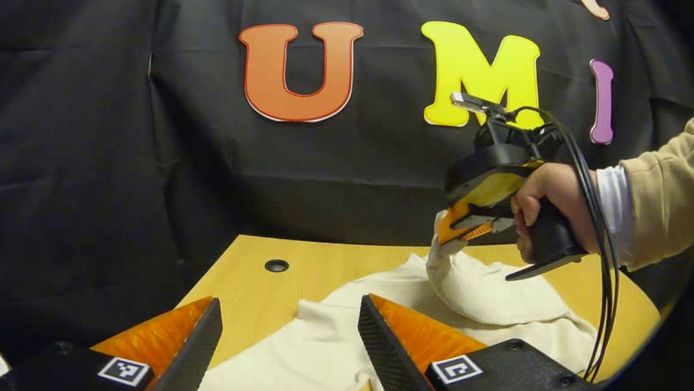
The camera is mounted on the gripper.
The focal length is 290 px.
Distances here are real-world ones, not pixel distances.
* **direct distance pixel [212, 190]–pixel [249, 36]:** 467mm
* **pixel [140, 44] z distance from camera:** 494mm
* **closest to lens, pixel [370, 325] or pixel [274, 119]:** pixel [370, 325]
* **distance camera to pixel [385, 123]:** 610mm
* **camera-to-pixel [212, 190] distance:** 680mm
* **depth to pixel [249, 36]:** 576mm
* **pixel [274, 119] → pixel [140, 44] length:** 449mm
